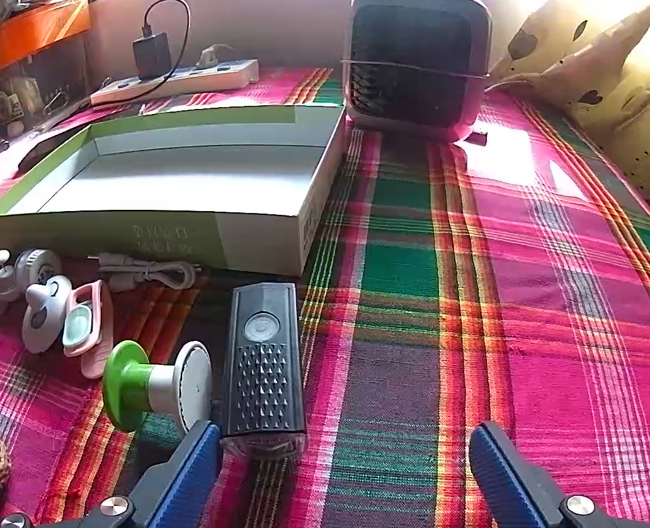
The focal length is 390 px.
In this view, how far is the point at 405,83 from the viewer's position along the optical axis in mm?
279

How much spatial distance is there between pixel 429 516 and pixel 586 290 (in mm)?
151

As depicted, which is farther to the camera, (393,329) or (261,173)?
(261,173)

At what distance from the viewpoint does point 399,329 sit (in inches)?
6.32

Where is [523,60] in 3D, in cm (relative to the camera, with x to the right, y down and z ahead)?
(27.4, -30.6, 45.1)

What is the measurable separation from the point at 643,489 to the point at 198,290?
0.719 ft

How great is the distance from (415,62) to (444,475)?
0.276 m

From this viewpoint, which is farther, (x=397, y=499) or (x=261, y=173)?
(x=261, y=173)

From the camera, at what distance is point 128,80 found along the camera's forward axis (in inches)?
19.83

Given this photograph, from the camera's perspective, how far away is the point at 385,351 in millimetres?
152

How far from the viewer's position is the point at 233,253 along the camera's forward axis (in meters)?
0.181

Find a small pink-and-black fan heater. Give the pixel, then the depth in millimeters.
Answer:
(418, 61), 264 millimeters

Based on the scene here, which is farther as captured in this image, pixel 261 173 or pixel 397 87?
pixel 397 87

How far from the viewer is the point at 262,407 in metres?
0.111

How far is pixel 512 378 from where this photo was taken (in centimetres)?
14.0

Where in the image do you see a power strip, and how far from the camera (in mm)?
[182, 80], 457 mm

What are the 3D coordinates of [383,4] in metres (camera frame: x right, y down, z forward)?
(0.041, -0.205, 0.251)

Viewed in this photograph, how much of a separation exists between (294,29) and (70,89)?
0.425 metres

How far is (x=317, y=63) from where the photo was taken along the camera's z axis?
574 mm
